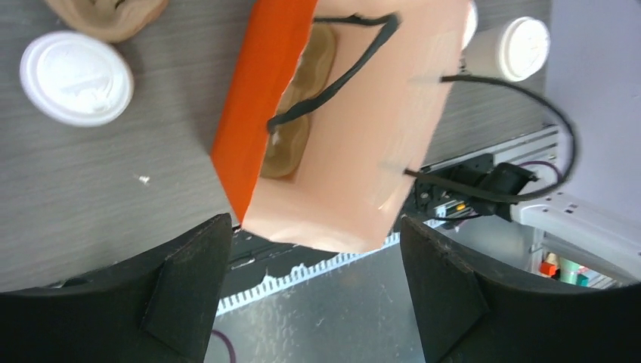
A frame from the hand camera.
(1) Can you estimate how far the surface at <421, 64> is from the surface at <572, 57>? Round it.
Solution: Around 24 in
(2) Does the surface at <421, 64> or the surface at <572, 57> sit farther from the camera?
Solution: The surface at <572, 57>
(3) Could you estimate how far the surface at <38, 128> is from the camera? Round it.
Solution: Around 14 in
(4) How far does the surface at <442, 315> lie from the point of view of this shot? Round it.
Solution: Around 4 in
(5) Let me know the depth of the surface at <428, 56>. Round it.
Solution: Around 10 in
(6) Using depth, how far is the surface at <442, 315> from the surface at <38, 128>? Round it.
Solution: Around 18 in
